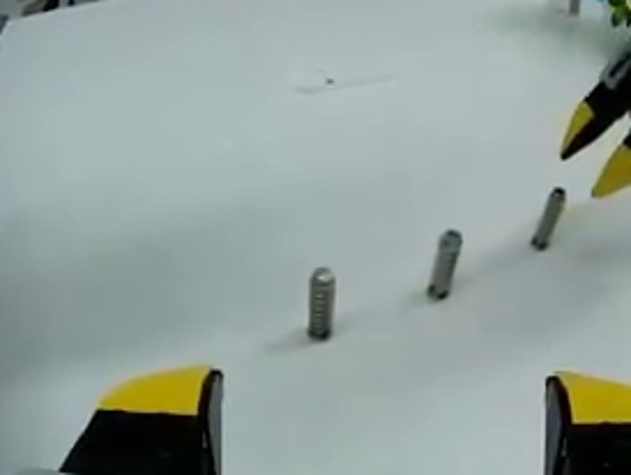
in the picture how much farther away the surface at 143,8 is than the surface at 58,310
548 mm
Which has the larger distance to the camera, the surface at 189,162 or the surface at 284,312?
the surface at 189,162
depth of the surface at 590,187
445 mm
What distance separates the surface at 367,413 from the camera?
279 mm
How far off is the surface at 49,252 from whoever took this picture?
371 mm
